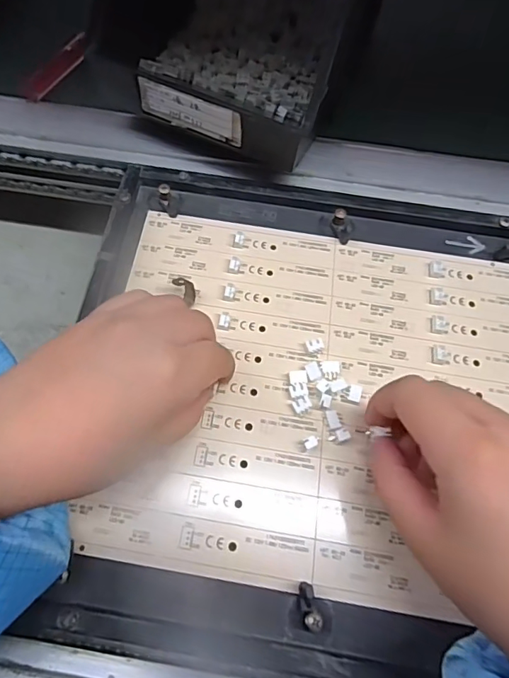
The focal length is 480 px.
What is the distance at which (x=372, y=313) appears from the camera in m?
0.31

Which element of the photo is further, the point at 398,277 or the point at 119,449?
the point at 398,277

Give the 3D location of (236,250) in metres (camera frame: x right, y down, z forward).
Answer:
(-0.012, -0.060, 0.316)

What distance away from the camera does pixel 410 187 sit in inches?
13.53

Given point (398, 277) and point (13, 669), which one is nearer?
point (13, 669)

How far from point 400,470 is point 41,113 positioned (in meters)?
0.34

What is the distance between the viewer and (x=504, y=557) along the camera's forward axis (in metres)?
0.18

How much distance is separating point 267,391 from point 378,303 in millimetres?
93

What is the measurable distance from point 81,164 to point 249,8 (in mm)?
199

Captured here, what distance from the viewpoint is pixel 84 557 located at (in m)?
0.24

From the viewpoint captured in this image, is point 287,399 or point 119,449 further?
point 287,399

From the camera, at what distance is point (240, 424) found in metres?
0.28

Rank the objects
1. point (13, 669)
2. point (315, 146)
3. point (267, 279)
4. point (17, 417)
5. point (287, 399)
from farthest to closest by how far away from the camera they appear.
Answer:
point (315, 146) → point (267, 279) → point (287, 399) → point (13, 669) → point (17, 417)

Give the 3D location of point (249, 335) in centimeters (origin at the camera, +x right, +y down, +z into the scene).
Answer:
(-0.4, -0.4, 29.6)

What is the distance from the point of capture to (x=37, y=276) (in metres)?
0.40

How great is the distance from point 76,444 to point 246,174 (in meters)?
0.22

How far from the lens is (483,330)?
1.022ft

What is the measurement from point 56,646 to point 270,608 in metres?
0.10

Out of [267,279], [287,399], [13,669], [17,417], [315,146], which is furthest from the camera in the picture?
[315,146]

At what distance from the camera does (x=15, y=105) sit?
0.34 m

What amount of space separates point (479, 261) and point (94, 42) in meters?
0.29

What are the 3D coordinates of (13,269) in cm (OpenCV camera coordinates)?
(-21.2, -6.2, 40.6)

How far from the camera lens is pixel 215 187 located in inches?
12.80
